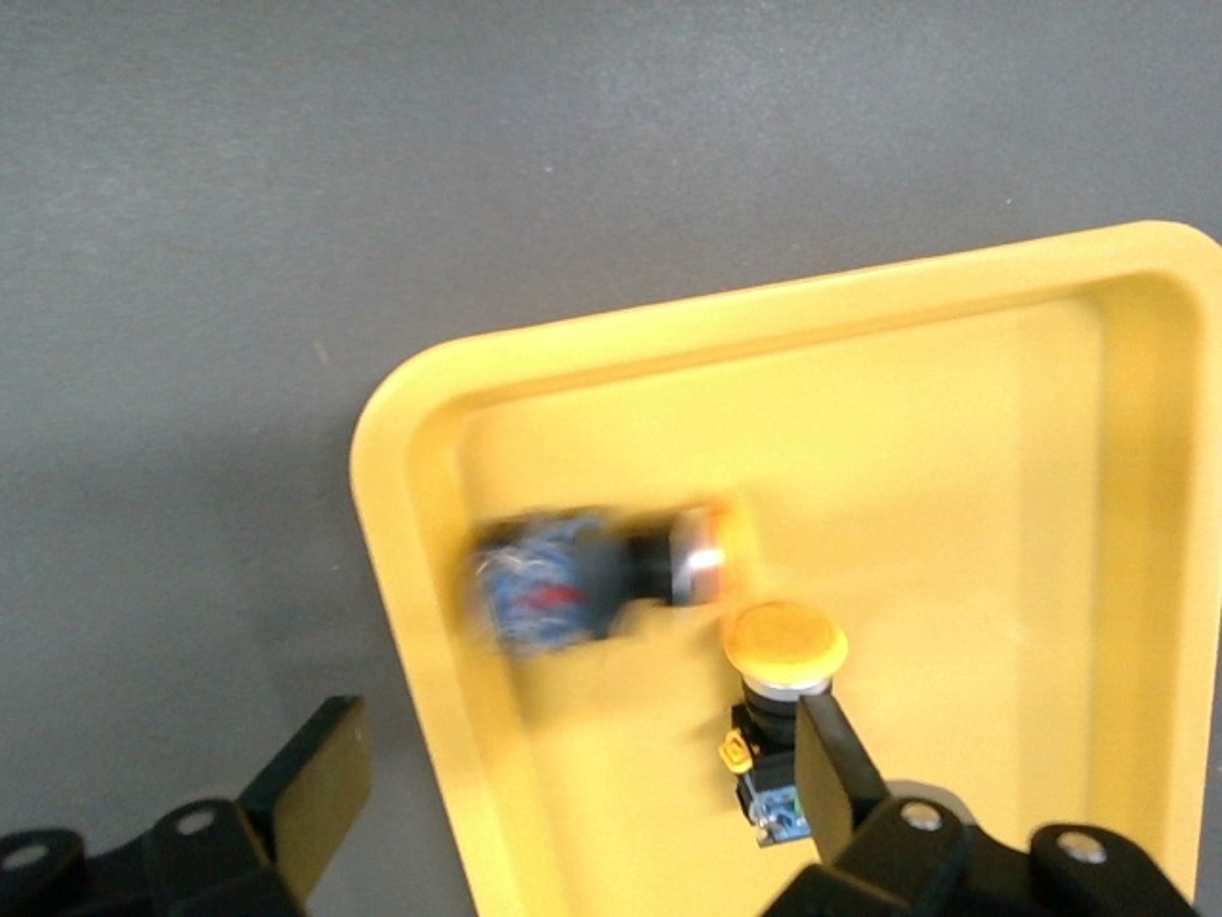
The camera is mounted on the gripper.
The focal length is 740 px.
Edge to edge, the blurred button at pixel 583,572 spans 4.2 cm.
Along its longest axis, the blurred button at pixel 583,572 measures 7.7 cm.
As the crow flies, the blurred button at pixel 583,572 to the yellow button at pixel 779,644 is 6.8 cm.
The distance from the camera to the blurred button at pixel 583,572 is 22.2 cm.
